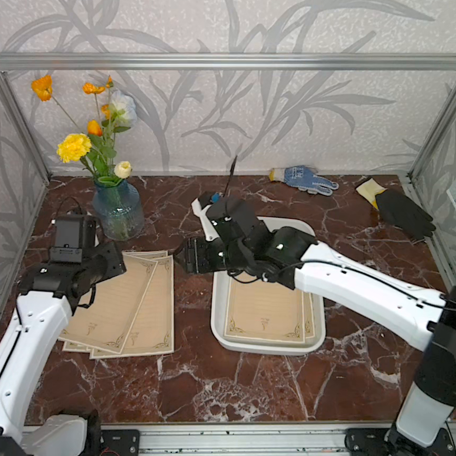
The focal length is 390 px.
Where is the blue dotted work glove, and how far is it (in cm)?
(297, 176), 120.3 cm
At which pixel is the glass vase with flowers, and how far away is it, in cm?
(119, 212), 100.0 cm
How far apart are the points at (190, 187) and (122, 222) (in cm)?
25.8
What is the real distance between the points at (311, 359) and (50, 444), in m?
0.557
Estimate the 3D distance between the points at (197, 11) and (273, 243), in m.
0.606
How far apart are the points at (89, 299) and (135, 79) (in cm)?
59.9
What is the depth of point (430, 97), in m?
1.068
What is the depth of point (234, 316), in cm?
92.7
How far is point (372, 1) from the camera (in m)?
0.873
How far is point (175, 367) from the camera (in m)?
0.860
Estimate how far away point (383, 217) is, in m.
1.112
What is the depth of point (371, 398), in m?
0.820
